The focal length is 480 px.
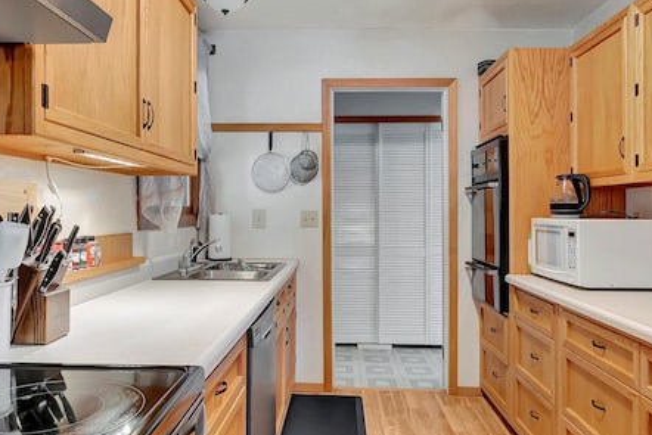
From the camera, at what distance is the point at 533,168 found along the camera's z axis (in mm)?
2599

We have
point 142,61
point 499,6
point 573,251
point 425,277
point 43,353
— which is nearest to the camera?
point 43,353

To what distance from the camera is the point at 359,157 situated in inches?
168

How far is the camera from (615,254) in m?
2.07

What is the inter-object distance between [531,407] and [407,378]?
1296 millimetres

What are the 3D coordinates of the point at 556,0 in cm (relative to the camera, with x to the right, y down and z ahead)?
(132, -124, 276)

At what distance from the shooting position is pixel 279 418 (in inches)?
94.7

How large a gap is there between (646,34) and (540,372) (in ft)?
4.94

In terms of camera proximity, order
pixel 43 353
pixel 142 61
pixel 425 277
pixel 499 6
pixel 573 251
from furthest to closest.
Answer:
pixel 425 277 > pixel 499 6 > pixel 573 251 > pixel 142 61 > pixel 43 353

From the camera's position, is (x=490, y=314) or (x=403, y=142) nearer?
(x=490, y=314)

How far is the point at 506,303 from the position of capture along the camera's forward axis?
261 centimetres

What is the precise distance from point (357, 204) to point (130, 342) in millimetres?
3202

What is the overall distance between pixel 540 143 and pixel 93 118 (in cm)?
221

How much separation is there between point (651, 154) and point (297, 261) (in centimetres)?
197

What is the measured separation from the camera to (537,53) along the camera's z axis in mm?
2591

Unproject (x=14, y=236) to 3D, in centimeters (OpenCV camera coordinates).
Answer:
(-66, 4, 102)

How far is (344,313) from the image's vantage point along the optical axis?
14.0 feet

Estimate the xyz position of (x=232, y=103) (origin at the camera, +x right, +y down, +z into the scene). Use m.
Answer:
(-0.62, -0.76, 3.22)

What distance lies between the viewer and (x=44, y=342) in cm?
118

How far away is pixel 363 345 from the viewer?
427 centimetres

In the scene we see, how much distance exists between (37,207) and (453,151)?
7.98ft

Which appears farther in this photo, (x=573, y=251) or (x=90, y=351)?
(x=573, y=251)

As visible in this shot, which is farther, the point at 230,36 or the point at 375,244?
the point at 375,244
